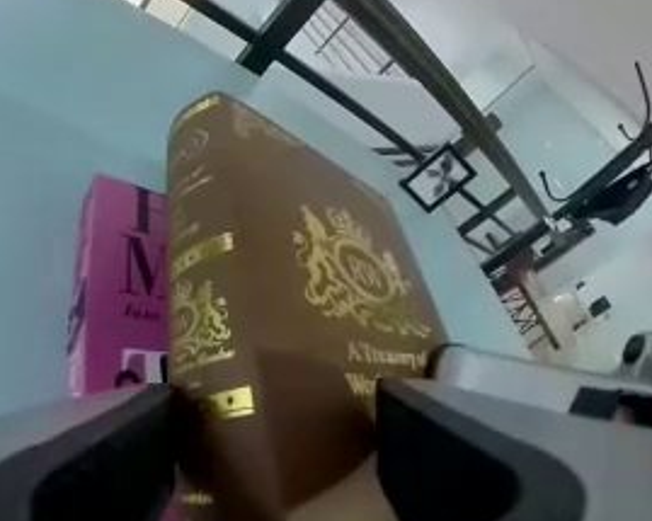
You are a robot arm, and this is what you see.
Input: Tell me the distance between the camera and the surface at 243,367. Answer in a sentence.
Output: From where the picture was taken, the surface at 243,367 is about 11.0 cm away.
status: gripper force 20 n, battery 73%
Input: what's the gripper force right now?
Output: 20 n
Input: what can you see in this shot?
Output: two books, gripper jaws, a small framed picture, dark beams, wall hooks
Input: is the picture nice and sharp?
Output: no, it's a bit soft and blurry, especially in the background.
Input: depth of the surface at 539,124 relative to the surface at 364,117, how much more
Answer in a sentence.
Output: From the viewpoint, the surface at 539,124 is farther than the surface at 364,117 by approximately 354.7 cm.
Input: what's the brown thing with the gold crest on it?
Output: a thick hardcover book
